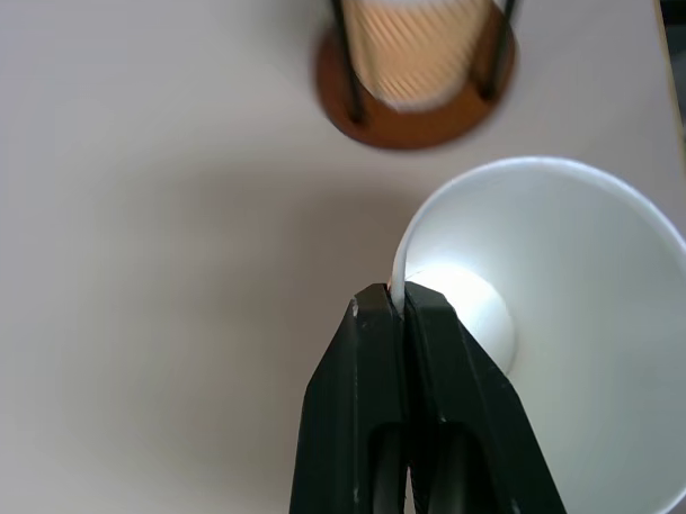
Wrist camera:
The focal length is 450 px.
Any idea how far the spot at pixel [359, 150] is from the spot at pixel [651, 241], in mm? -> About 162mm.
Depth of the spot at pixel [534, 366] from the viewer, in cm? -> About 14.2cm.
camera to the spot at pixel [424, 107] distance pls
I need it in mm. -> About 229mm.
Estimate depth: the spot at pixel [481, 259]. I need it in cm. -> About 14.3cm.
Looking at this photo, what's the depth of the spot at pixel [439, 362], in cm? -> About 6.5cm.
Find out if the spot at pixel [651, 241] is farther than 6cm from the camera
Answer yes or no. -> Yes.
